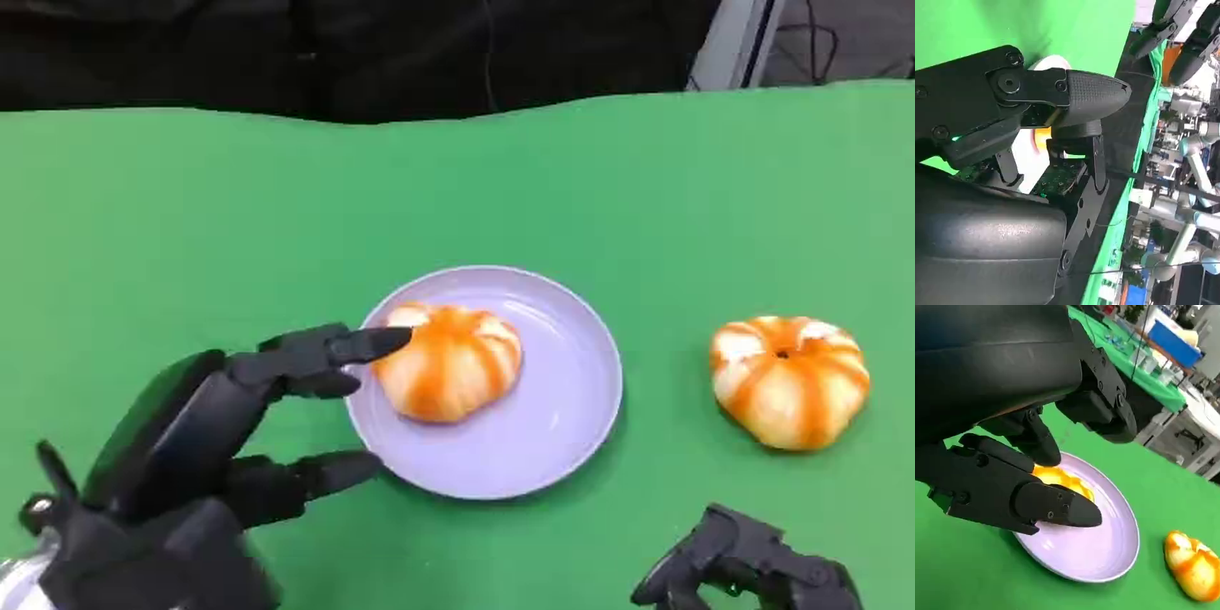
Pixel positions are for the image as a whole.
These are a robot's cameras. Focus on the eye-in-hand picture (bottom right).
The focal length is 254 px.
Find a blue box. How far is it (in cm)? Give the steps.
Pixel: (1173, 343)
Edge pixels: (1151, 328), (1195, 362)
Span in the image = √((1195 − 1151)² + (362 − 328)²) = 56 px
Real span ≈ 23.4 cm
Distance = focal length × real span ÷ span in the image = 254 × 23.4 ÷ 56 = 106.1 cm
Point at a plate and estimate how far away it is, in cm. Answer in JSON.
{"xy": [1102, 556], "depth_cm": 31.1}
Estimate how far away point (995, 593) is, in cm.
21.9
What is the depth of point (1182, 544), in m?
0.370
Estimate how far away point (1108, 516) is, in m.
0.371
